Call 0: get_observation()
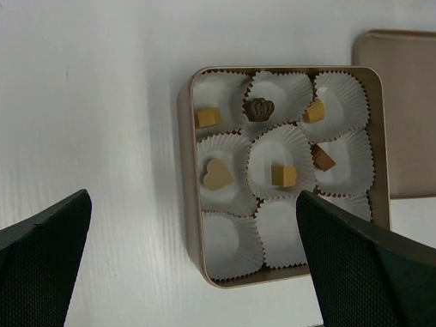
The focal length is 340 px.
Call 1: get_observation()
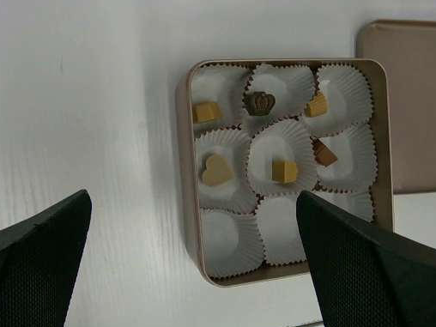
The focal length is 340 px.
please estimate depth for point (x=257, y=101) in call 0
0.323m.

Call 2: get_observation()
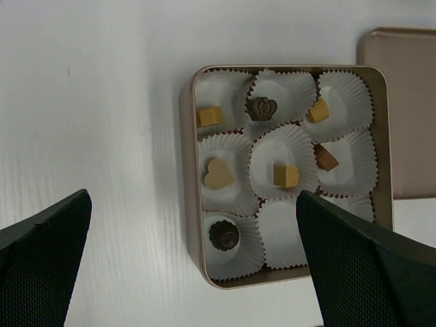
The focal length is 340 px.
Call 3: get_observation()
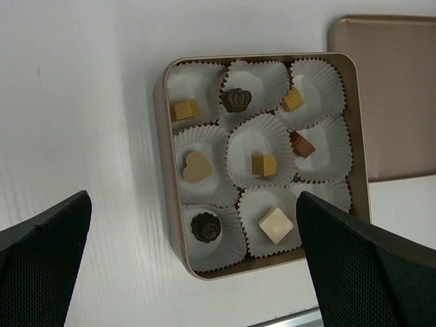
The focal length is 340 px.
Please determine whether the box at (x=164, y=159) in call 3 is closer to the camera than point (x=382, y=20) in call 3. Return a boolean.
True

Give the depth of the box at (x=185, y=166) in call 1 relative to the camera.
I'd estimate 0.295m.

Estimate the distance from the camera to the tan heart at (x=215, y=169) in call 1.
Roughly 0.308m.

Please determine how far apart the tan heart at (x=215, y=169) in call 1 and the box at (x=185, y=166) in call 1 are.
Roughly 0.029m.

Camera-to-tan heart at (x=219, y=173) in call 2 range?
I'd say 0.313m.

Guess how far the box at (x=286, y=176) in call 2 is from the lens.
It's about 0.322m away.

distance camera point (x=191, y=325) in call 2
Close to 0.324m.

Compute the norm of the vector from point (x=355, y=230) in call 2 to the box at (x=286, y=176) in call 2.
About 0.223m.

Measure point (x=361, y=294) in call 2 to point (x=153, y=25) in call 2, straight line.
Roughly 0.285m.

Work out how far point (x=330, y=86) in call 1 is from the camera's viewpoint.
Approximately 0.346m.

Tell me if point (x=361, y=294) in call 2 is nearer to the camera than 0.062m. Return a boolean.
False

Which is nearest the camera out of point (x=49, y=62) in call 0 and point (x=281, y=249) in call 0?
Point (x=49, y=62) in call 0 is closer to the camera.

